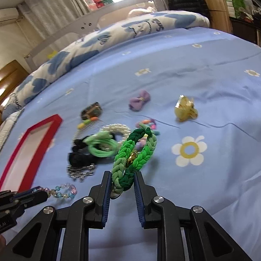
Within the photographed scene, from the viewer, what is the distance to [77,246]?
0.04 meters

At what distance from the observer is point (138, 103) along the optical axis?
255 mm

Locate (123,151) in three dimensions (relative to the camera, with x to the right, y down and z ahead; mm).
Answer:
(-7, 21, 131)

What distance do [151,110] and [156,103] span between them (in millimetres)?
20

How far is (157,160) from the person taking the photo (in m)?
0.17

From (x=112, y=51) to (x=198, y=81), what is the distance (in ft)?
2.17

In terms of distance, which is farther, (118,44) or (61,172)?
(118,44)

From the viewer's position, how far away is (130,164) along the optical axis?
128mm

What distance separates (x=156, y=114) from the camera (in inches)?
9.13

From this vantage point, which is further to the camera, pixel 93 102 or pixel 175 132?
pixel 93 102

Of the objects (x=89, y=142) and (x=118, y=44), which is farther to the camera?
(x=118, y=44)

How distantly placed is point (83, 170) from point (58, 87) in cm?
64.5

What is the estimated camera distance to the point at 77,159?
19.6 cm

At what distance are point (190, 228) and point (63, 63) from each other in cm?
104.8

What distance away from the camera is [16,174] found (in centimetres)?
27.4

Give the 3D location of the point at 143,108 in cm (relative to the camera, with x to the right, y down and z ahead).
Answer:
(2.5, -4.4, 25.7)

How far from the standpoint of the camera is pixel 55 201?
17.0cm

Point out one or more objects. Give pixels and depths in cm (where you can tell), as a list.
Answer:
- braided green hair tie [136, 152]
- yellow clip [185, 111]: 18.9 cm
